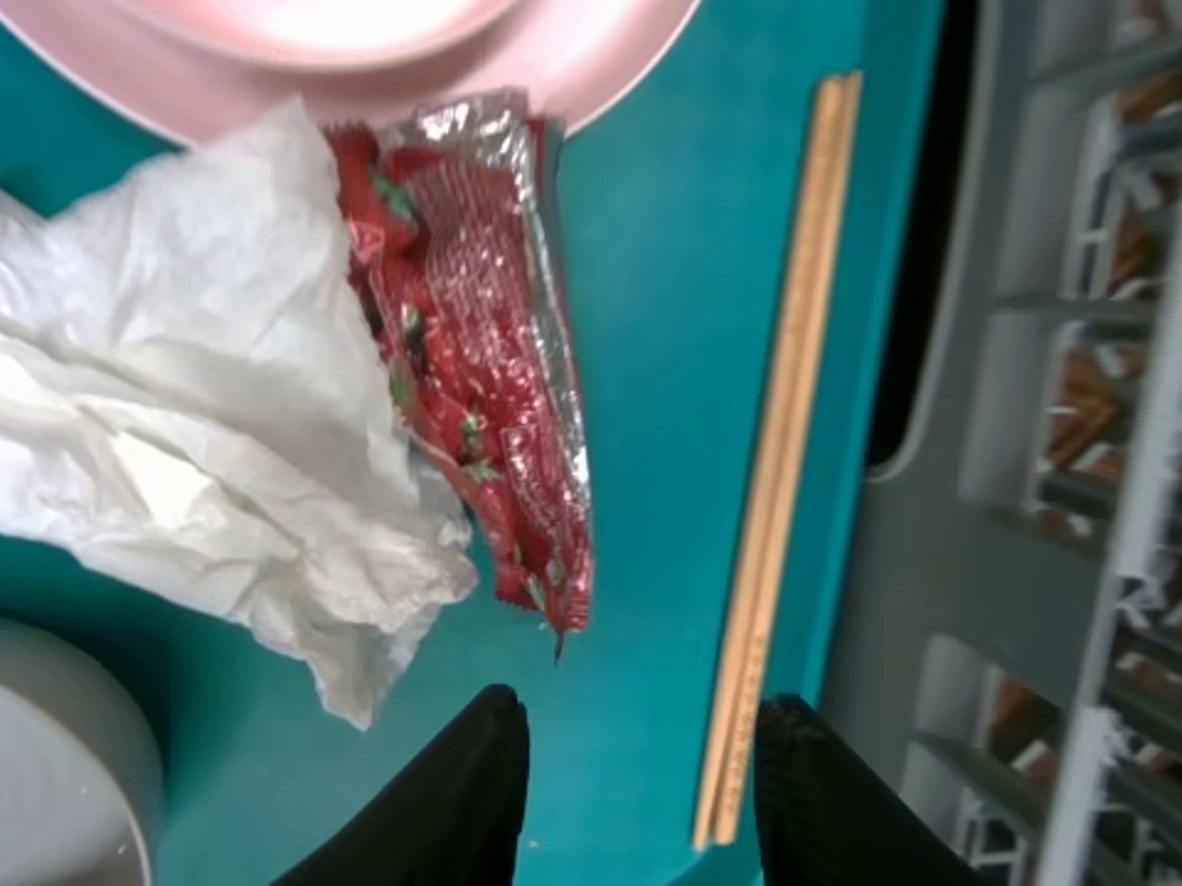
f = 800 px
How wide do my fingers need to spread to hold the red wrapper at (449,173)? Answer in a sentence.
To grasp the red wrapper at (449,173), the gripper must open about 1.6 in.
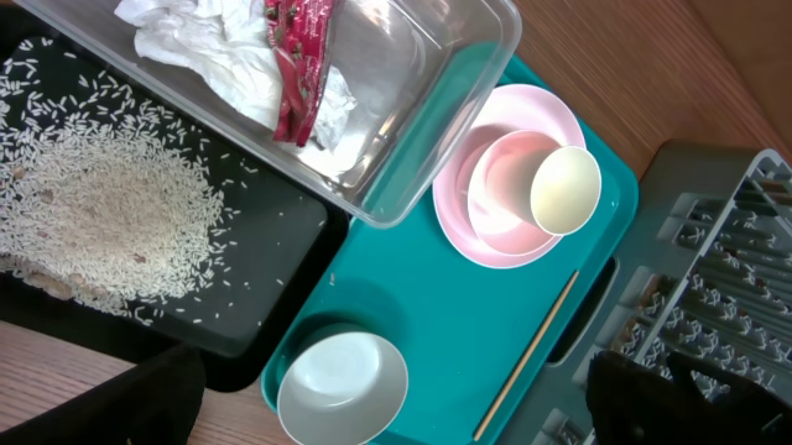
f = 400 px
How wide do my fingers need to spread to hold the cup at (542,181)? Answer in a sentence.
To grasp the cup at (542,181), the gripper must open about 2.6 in.
